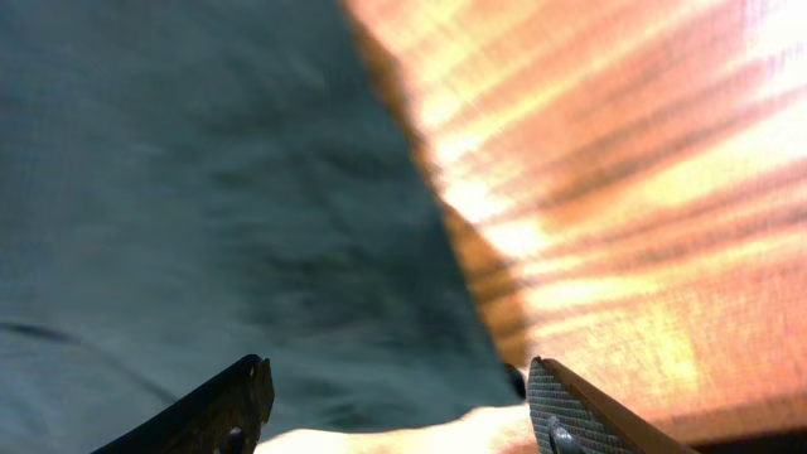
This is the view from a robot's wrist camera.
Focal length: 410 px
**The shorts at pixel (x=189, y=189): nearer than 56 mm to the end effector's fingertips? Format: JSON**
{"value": false}

